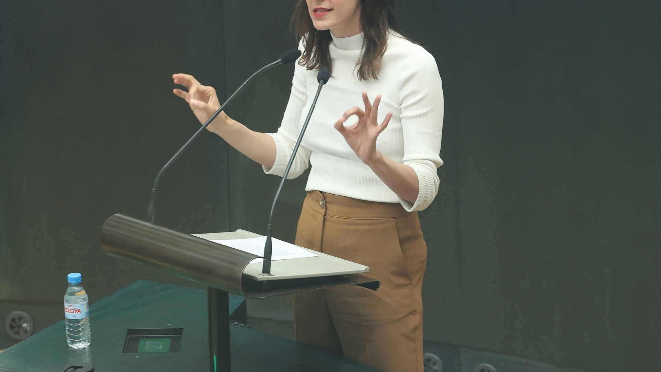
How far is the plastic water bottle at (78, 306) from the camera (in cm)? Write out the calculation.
Endpoints: (74, 272), (79, 348)
Physical span ≈ 21.3 cm
Span in pixels = √((79 − 74)² + (348 − 272)²) = 76 px
Focal length ≈ 3470 px
Depth = focal length × physical span ÷ span in pixels = 3470 × 21.3 ÷ 76 = 972.5 cm
